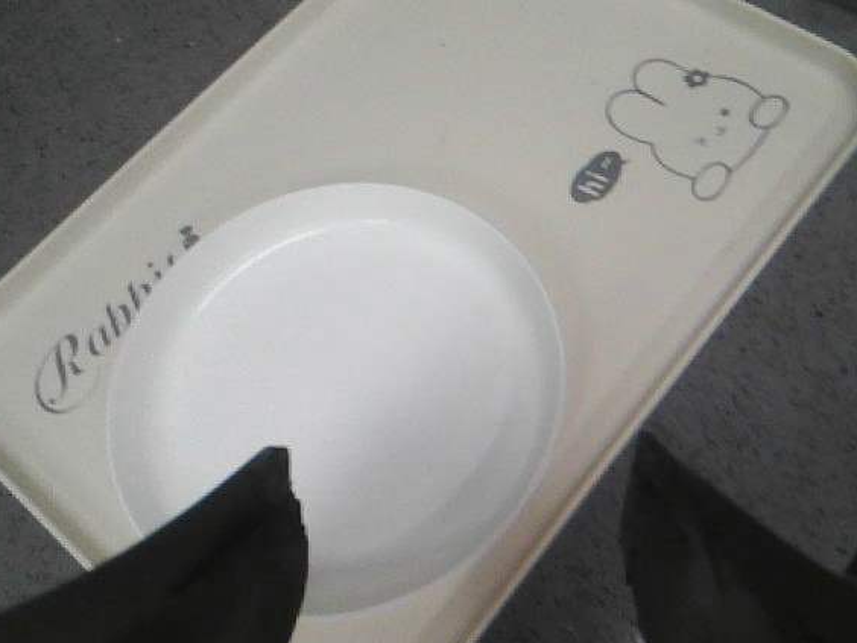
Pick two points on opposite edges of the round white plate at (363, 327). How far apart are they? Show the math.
Real span ≈ 17.8 cm
Opposite edges: (152, 297), (534, 483)
Apparent span = sqrt((534 - 152)^2 + (483 - 297)^2) = 425 px
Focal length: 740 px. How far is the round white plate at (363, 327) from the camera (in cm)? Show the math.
Depth = focal length * real span / apparent span = 740 * 17.8 / 425 = 31.0 cm
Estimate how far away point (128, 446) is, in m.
0.30
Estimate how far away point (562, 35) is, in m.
0.37
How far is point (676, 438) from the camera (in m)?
0.29
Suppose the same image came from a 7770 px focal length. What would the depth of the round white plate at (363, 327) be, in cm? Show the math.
Depth = focal length * real span / apparent span = 7770 * 17.8 / 425 = 325.4 cm
